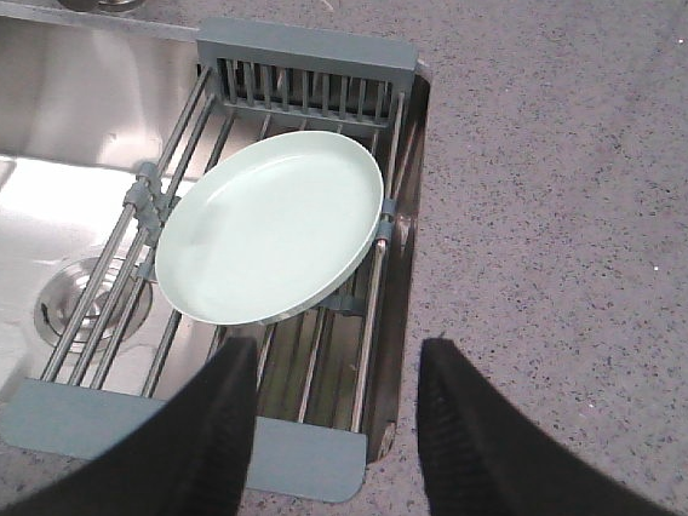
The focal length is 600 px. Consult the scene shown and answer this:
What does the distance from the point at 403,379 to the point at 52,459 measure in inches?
7.43

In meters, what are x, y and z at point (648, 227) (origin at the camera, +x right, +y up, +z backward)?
(0.207, 0.021, -0.413)

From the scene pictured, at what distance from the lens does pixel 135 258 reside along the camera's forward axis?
43.5 cm

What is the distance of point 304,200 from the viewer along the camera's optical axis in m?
0.47

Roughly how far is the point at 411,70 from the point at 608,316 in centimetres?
25.7

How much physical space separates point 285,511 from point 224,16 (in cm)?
42.4

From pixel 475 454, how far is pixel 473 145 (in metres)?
0.40

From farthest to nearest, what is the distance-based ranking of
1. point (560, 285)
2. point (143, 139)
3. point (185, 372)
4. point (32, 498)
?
1. point (143, 139)
2. point (185, 372)
3. point (560, 285)
4. point (32, 498)

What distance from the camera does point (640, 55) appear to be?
52.3cm

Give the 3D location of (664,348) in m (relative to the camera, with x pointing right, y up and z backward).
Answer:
(0.188, -0.053, -0.361)

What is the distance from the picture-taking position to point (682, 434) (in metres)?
0.33

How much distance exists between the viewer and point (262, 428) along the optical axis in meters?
0.32

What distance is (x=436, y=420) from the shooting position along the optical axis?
0.10 metres

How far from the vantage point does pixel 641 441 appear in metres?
0.33

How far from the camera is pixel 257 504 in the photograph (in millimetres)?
307

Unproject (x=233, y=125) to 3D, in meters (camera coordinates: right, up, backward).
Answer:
(-0.106, 0.127, -0.571)

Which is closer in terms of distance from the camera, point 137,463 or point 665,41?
point 137,463

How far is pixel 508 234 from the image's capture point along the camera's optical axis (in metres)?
0.41

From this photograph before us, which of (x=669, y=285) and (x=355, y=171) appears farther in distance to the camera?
(x=355, y=171)

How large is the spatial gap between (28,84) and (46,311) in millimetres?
221

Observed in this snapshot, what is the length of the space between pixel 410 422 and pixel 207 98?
13.86 inches

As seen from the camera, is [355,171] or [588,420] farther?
[355,171]

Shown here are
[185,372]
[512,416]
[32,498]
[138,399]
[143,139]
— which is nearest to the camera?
[32,498]
